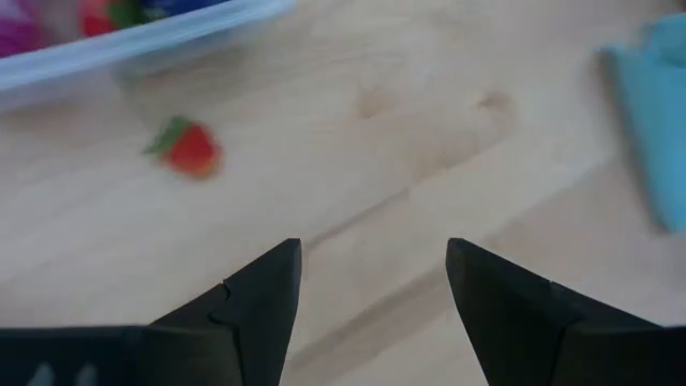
Q1. How far past the fingertips, in the pointing direction, is the small red strawberry at pixel <184, 146>?
A: 0.08 metres
B: 0.14 metres
A1. A: 0.08 metres

Q2. Seen from my wrist camera, is the teal cloth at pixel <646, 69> above or below my line, and how far?
A: up: 0.06 metres
B: down: 0.06 metres
A2. A: up: 0.06 metres

Q3. left or right to line up w/ the small red strawberry at pixel <184, 146>?
A: left
B: right
A3. A: left

Q4. How far should the hand move laterally to line up with the teal cloth?
A: left: 0.21 metres
B: right: 0.21 metres
A4. B: right: 0.21 metres

Q5. What's the tool-frame vertical offset between the gripper's line and the small red strawberry at pixel <184, 146> (m)? Round it.
A5. up: 0.02 metres

Q6. Teleop check — nudging the hand 0.07 metres forward, would it still be short of the teal cloth?
A: Yes
B: No
A6. A: Yes

